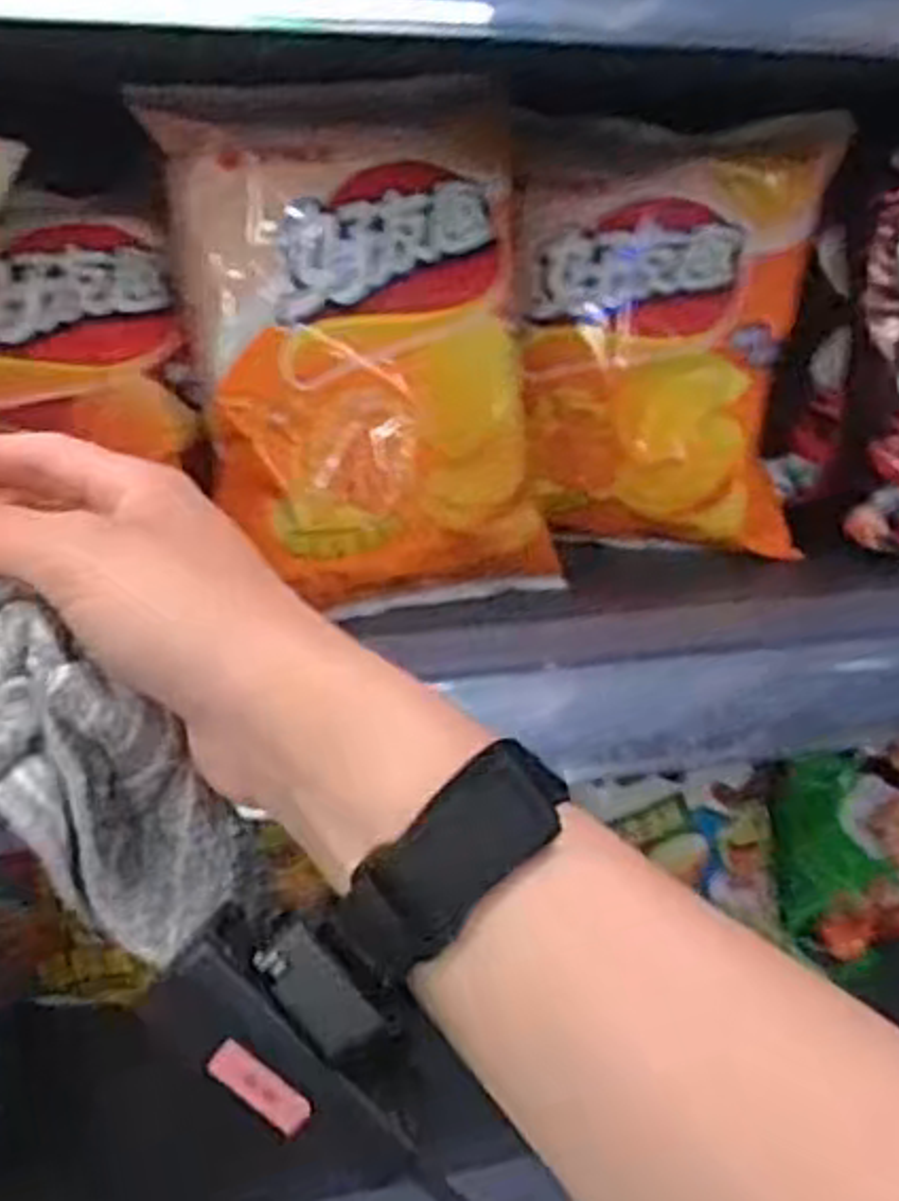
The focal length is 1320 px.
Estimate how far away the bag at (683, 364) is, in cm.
63.7
